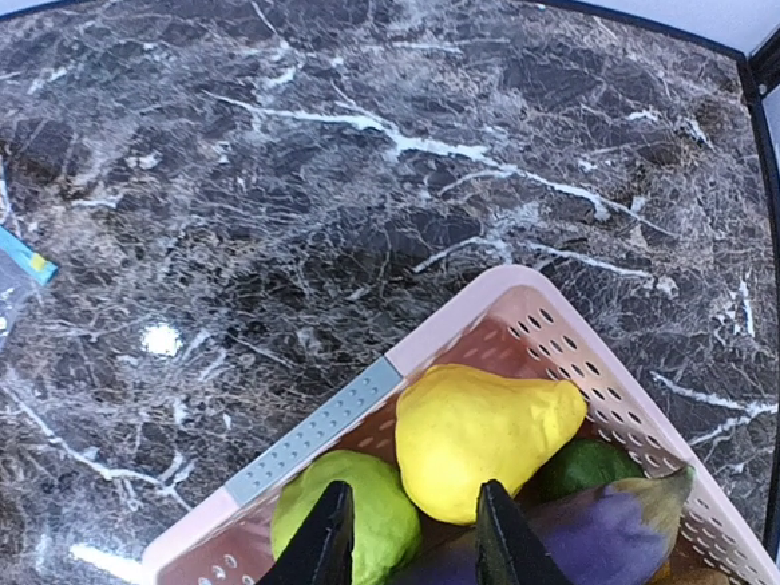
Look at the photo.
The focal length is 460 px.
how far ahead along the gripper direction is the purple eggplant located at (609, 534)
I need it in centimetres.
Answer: 1.7 centimetres.
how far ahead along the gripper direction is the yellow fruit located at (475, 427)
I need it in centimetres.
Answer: 6.4 centimetres.
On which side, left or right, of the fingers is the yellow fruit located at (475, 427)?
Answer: Right.
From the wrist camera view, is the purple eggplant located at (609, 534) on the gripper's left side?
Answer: No.
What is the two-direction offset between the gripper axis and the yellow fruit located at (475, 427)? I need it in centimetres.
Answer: Right: 2.3 centimetres, down: 4.1 centimetres.
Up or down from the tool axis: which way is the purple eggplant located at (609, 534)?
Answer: Down.
